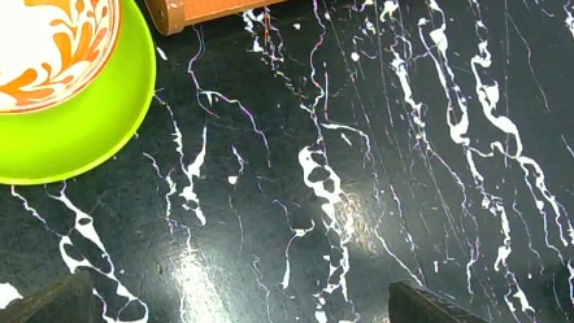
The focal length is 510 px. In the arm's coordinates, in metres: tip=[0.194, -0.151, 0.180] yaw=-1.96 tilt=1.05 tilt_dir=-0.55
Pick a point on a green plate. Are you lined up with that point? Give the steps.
Green plate: at (56, 144)
Where the gripper would land, going straight down: (165, 295)
Gap right in the picture ≈ -0.069 m
Gap up in the picture ≈ 0.086 m
Picture right, in the arm's axes = (cos(yaw), sin(yaw)) = (cos(-1.96), sin(-1.96)) = (-0.379, -0.925)
Picture up, in the arm's axes = (-sin(yaw), cos(yaw)) = (0.925, -0.379)
Move = gap right * picture right + gap up * picture up = -0.069 * (-0.379, -0.925) + 0.086 * (0.925, -0.379) = (0.106, 0.031) m
Target = tip + move = (0.194, -0.151) + (0.106, 0.031) = (0.300, -0.120) m
Length of the move = sqrt(0.106^2 + 0.031^2) = 0.110 m
Lined up (within 0.02 m)? 0.110 >= 0.02, so no
